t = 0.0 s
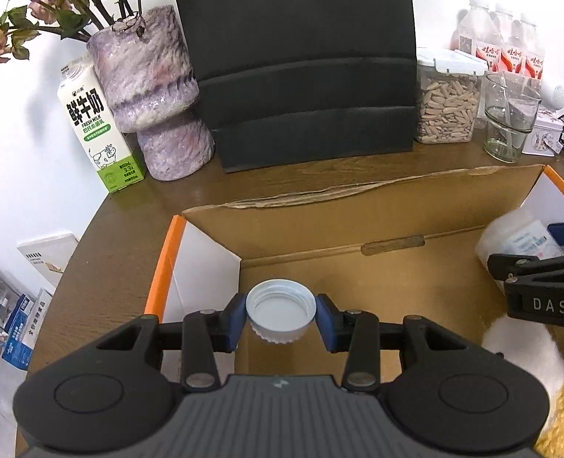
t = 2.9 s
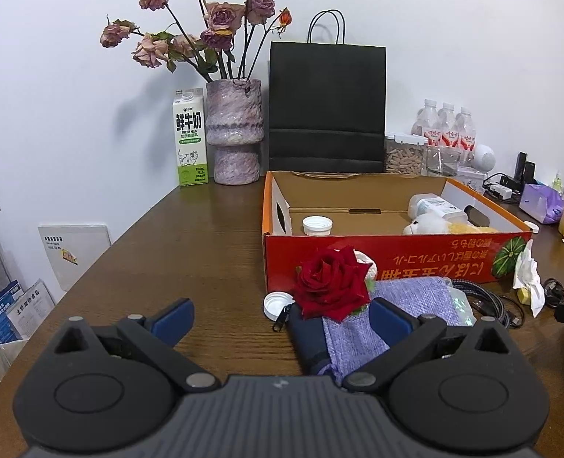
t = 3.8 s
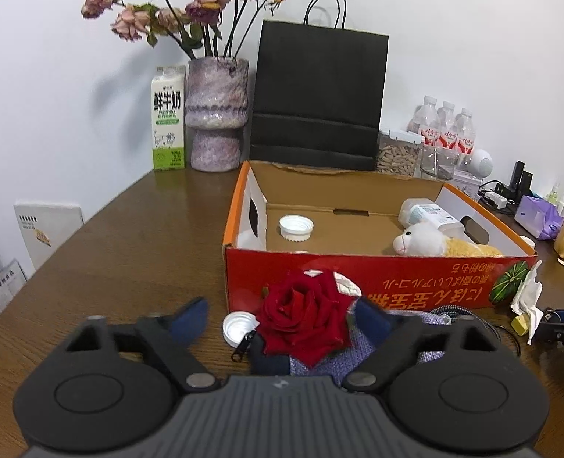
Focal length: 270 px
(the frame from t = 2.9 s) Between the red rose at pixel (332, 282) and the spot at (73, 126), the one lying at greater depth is the spot at (73, 126).
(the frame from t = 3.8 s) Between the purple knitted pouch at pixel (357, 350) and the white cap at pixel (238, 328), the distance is 0.09 m.
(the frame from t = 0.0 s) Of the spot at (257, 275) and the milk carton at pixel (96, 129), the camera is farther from the milk carton at pixel (96, 129).
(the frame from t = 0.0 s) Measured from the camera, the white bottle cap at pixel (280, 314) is 0.14 m away.
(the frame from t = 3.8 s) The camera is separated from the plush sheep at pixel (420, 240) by 0.27 m.
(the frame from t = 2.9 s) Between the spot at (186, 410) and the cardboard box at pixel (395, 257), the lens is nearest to the spot at (186, 410).
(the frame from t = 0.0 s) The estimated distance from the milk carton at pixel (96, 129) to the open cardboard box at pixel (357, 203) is 0.38 m.
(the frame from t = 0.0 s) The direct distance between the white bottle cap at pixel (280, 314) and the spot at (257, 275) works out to 0.09 m.
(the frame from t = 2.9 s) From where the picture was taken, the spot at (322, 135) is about 0.56 m away.
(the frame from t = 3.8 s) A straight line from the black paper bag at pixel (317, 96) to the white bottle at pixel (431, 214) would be 0.31 m long.
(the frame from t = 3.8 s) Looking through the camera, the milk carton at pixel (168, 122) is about 0.52 m away.
